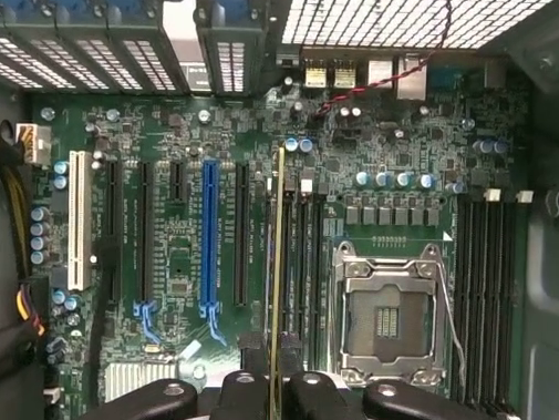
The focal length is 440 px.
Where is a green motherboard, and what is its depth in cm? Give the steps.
Pixel: (380, 167)
Endpoints: (37, 259), (458, 229)
Apparent span = sqrt((458 - 37)^2 + (259 - 229)^2) = 422 px
Physical span: about 27.2 cm
Distance = focal length * physical span / apparent span = 440 * 27.2 / 422 = 28.4 cm
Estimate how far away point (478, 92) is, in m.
0.273
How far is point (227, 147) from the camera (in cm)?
28.2
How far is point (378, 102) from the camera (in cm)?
28.1
